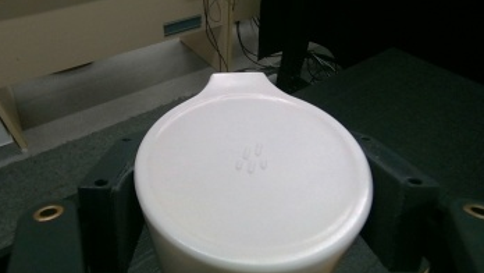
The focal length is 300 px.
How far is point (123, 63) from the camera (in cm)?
210.0
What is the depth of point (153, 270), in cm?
23.9
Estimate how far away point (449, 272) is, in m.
0.063
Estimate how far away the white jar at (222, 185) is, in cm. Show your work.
Physical span ≈ 5.8 cm
Opposite edges: (135, 185), (372, 185)
Apparent span = 372 − 135 = 237 px
Distance = focal length × physical span ÷ apparent span = 300 × 5.8 ÷ 237 = 7.3 cm
